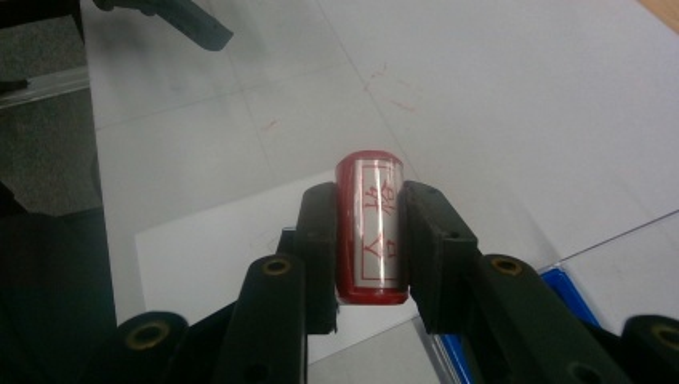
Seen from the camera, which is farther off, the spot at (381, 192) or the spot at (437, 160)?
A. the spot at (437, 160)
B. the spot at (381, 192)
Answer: A
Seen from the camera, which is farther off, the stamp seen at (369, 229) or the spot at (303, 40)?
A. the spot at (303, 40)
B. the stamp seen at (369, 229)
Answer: A
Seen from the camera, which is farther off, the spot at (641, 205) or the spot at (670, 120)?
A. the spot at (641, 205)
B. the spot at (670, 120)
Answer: B
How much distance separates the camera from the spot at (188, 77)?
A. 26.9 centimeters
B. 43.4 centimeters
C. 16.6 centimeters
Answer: A
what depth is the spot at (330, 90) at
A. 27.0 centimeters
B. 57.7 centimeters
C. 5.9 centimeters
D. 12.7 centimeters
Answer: A
